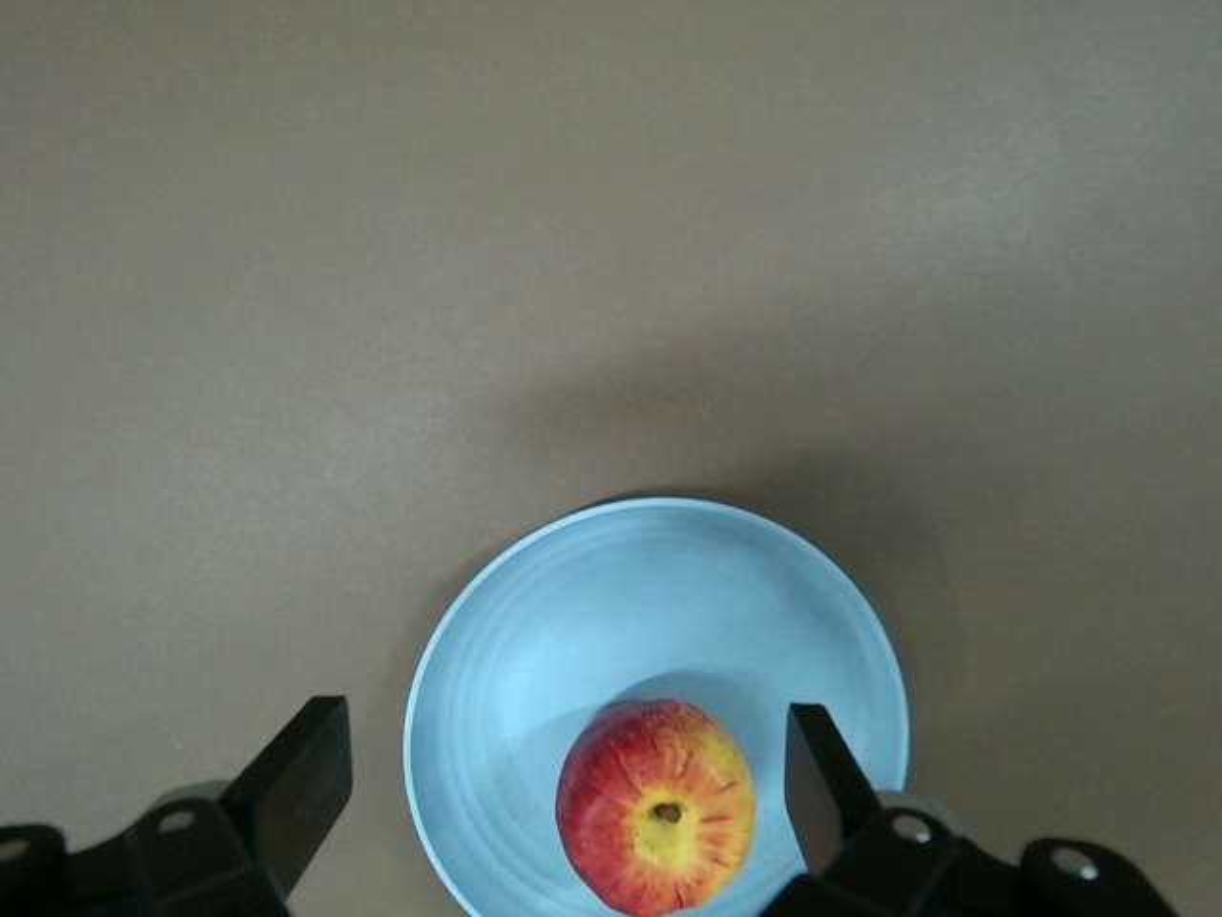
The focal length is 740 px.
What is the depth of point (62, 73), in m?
0.287
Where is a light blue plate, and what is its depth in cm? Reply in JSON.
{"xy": [690, 600], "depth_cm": 30.6}
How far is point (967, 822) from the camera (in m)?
0.324
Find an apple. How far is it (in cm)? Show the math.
Position in the image: (655, 797)
Edge pixels: (556, 808), (753, 808)
Size in pixels = 753 - 556 = 197 px
Actual size ≈ 6.9 cm
Depth = focal length × actual size / size in pixels = 740 × 6.9 / 197 = 25.9 cm
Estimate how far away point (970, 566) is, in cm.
31.6
